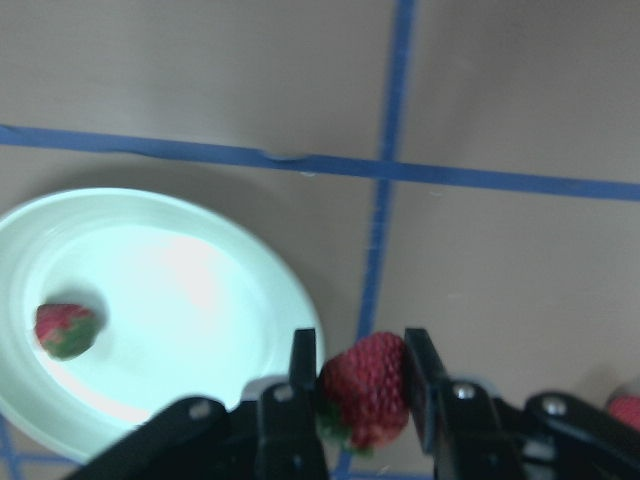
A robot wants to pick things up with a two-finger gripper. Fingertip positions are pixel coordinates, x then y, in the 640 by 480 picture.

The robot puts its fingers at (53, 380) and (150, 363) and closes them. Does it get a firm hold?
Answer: No

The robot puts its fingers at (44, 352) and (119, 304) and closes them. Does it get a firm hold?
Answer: Yes

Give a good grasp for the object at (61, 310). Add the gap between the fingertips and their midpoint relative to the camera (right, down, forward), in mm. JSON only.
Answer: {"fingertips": [[67, 362], [70, 275]], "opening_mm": 61, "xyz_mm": [-148, 47, 266]}

